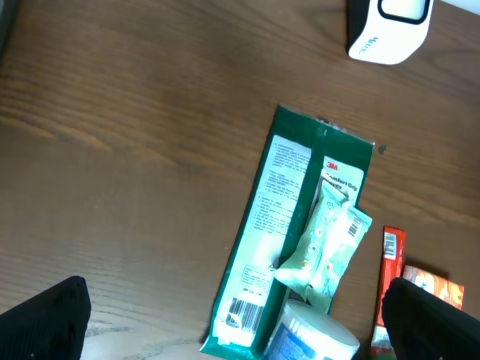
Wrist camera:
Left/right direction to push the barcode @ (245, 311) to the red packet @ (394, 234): right.
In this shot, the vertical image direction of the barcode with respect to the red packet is down.
